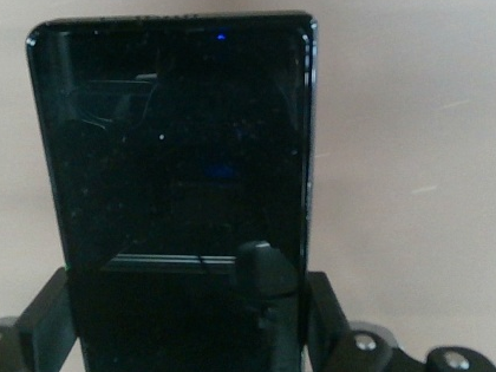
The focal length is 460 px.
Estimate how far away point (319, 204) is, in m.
0.227
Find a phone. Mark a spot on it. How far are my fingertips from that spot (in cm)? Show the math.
Where the fingertips would meet: pixel (196, 287), depth: about 16.4 cm
Phone: pixel (177, 118), depth: about 11.4 cm
Ahead = object depth - fingertip depth = 11.4 - 16.4 = -5.0 cm
Right of the fingertips: about -0.1 cm
Down from the fingertips: about -6.0 cm
Distance = sqrt(ahead^2 + right^2 + down^2) = sqrt((-5.0)^2 + (-0.1)^2 + (-6.0)^2) = 7.8 cm
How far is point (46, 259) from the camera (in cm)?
24.7
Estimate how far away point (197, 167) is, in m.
0.118
